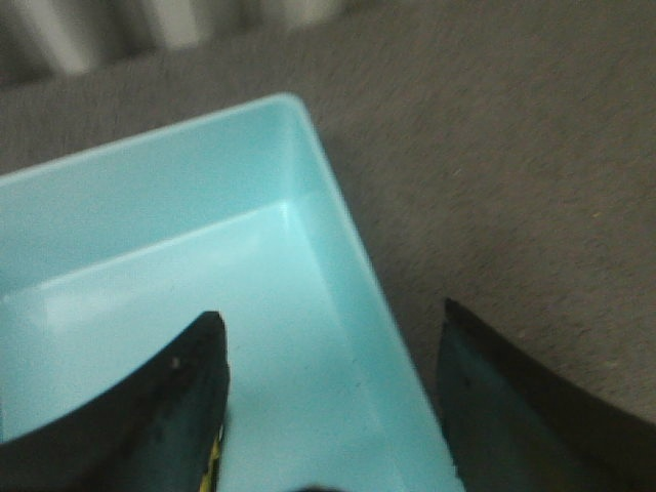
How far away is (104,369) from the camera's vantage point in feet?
1.090

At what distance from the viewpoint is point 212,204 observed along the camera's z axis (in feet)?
1.146

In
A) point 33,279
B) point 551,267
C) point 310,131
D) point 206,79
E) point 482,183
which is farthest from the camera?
point 206,79

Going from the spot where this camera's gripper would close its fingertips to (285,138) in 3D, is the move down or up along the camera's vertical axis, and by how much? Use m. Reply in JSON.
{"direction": "up", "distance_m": 0.087}

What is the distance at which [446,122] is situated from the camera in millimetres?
448

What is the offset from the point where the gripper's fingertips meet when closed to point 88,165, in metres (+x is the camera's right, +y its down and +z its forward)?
(-0.131, -0.066, 0.162)

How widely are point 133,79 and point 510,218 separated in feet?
1.147

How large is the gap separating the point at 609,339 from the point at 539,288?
55mm

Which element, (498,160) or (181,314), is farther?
(498,160)

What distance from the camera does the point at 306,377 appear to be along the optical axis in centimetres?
32.8

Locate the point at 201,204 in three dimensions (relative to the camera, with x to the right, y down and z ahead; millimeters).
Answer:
(-87, -14, 344)

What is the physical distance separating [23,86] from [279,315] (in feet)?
1.050

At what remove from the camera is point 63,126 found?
43.5cm

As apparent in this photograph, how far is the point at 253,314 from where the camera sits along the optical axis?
1.148 ft

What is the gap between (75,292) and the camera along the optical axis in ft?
1.167

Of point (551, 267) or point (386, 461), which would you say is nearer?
point (386, 461)

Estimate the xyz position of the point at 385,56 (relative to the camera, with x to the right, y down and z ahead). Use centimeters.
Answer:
(5.5, -16.2, 48.6)

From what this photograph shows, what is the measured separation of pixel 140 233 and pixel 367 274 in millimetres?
174

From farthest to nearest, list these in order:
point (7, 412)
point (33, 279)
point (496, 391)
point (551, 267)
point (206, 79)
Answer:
1. point (206, 79)
2. point (551, 267)
3. point (33, 279)
4. point (7, 412)
5. point (496, 391)

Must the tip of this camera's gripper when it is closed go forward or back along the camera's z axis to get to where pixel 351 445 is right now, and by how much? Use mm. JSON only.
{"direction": "forward", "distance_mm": 192}

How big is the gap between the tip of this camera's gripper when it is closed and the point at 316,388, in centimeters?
22.0

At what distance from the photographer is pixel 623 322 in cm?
35.7

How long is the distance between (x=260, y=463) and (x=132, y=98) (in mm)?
322

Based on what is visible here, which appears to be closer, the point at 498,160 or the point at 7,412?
the point at 7,412

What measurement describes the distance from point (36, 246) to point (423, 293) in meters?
0.256

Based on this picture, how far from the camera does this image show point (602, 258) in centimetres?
38.2

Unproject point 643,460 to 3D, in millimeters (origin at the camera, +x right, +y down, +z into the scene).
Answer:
(39, 29, 62)
